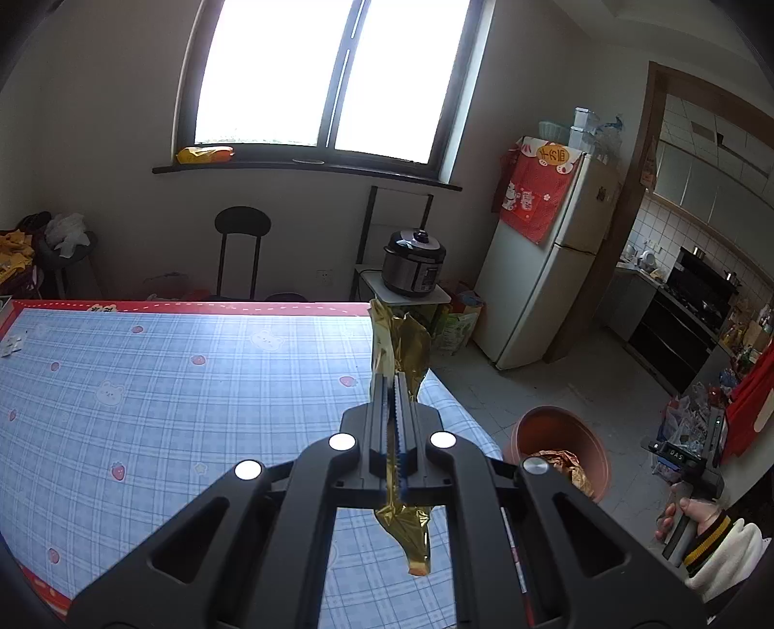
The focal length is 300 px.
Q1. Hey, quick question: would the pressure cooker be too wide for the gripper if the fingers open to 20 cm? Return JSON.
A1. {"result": true}

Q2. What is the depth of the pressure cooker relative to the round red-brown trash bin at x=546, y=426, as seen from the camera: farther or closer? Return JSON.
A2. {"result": "farther"}

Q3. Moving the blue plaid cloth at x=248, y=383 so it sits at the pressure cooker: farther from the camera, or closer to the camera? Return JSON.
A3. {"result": "farther"}

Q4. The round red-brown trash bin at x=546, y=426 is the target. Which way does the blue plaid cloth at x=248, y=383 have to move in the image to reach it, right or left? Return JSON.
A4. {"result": "right"}

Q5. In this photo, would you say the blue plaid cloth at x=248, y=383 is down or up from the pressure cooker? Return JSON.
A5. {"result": "down"}

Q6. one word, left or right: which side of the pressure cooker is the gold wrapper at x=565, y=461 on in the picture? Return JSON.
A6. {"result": "right"}

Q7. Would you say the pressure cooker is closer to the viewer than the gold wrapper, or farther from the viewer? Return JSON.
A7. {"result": "farther"}

